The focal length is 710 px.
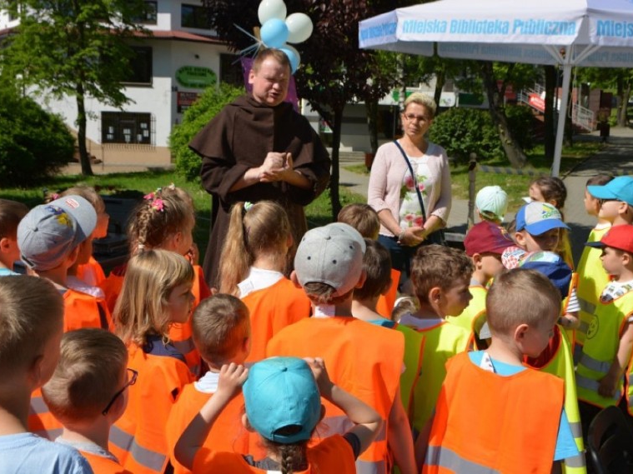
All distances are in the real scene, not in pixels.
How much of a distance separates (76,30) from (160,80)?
1169 cm

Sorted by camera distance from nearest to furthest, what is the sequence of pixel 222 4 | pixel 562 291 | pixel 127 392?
pixel 127 392, pixel 562 291, pixel 222 4

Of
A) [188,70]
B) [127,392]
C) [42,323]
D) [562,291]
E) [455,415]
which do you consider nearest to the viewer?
[42,323]

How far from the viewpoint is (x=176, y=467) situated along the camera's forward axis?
2.30m

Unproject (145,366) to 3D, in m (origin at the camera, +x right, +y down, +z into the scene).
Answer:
(-0.62, 0.47, 2.60)

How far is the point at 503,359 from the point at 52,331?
149 centimetres

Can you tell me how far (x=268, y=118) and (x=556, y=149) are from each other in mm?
3469

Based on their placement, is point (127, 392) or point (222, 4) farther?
point (222, 4)

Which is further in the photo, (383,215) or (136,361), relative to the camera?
(383,215)

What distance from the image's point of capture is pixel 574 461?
235 cm

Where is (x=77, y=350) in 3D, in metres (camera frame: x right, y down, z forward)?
(-0.66, 0.31, 1.98)

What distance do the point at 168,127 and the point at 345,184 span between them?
18.6 meters

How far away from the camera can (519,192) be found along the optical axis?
15.4 meters

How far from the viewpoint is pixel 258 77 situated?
3.99 metres

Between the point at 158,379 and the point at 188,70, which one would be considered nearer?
the point at 158,379

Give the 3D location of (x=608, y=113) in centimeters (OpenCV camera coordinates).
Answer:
(1485, -628, 3584)

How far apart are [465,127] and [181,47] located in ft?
61.4

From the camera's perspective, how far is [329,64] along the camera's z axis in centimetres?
920

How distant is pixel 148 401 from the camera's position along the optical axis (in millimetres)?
2555

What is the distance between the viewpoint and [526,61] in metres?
8.85

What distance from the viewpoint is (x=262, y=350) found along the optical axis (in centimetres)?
300

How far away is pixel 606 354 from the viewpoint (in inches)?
141

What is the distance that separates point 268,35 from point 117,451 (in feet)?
10.8
